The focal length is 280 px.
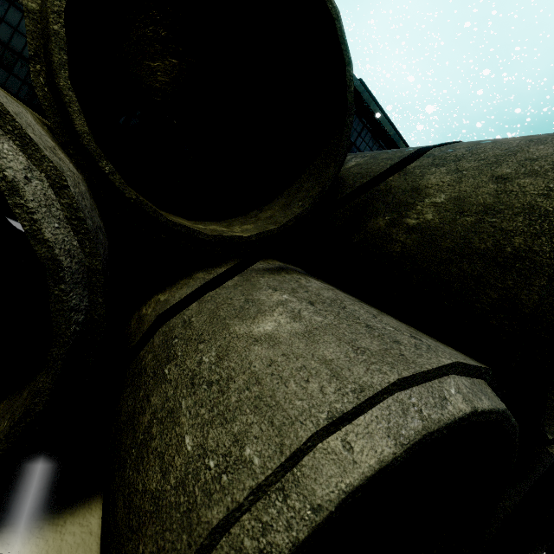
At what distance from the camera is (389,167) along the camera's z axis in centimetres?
220

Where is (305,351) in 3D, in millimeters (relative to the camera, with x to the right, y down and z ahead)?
(108, 287, 1063)

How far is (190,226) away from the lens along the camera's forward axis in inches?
75.9

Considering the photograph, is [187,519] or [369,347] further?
[369,347]

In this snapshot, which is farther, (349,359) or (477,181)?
(477,181)

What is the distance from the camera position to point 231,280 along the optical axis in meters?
1.79

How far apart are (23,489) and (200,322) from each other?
1458 mm

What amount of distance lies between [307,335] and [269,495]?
0.55m

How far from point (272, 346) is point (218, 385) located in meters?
0.25

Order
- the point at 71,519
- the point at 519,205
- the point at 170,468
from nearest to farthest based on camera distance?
1. the point at 170,468
2. the point at 519,205
3. the point at 71,519

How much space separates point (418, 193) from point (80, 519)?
2.91 m

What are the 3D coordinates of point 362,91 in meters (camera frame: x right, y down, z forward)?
(2.55, -5.56, 8.30)

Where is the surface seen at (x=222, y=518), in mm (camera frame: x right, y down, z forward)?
(-136, 608, 696)

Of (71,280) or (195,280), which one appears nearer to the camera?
(71,280)

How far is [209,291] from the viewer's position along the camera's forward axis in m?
1.68

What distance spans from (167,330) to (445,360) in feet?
4.40

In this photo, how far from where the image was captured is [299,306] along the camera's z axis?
4.48 feet

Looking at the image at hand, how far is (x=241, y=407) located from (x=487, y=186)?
1.74m

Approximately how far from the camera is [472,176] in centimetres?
167

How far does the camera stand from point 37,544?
4.67ft

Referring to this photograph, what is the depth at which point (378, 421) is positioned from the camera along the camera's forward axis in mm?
838

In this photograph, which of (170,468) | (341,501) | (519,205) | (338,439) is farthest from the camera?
(519,205)

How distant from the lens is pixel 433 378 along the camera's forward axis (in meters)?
0.99
